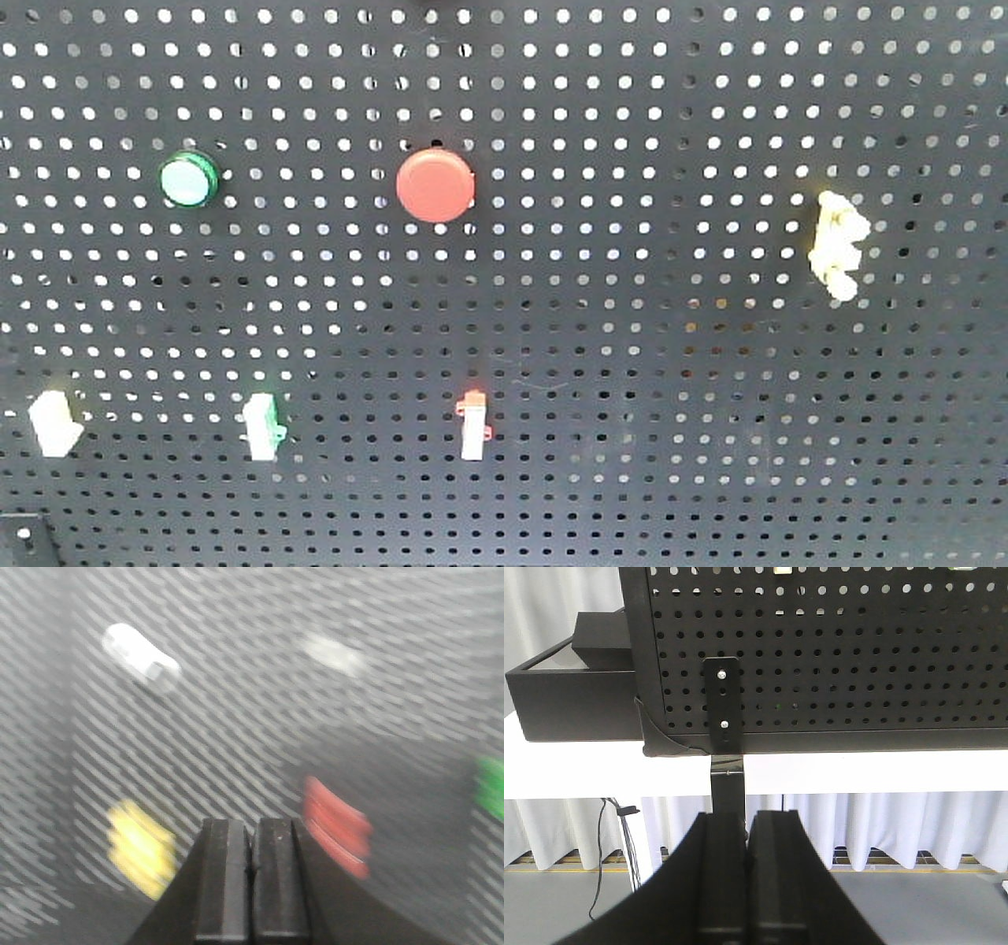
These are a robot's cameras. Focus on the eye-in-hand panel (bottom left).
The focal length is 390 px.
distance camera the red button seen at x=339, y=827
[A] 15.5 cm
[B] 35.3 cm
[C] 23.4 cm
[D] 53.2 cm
[B] 35.3 cm
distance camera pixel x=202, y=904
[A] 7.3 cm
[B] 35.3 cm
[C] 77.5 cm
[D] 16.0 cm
[A] 7.3 cm
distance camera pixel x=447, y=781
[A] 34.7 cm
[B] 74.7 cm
[A] 34.7 cm
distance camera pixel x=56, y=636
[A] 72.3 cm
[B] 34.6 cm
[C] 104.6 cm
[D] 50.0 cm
[B] 34.6 cm
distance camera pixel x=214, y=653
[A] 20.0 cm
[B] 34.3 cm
[B] 34.3 cm
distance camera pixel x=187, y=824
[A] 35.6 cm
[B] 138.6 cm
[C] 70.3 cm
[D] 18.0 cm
[A] 35.6 cm
